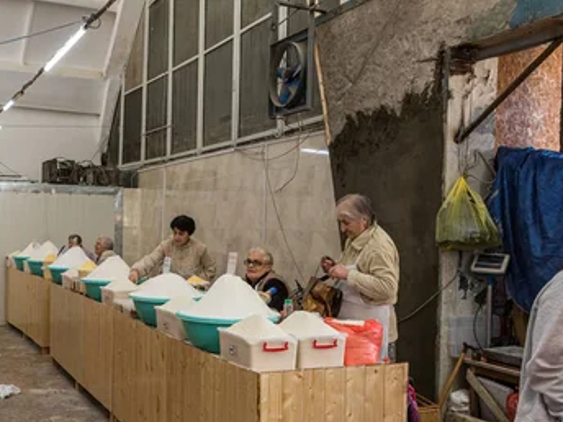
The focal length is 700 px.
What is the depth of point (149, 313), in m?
4.727
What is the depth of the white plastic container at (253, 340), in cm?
318.9
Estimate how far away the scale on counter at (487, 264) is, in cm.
484.8
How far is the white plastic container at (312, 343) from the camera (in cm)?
326.4
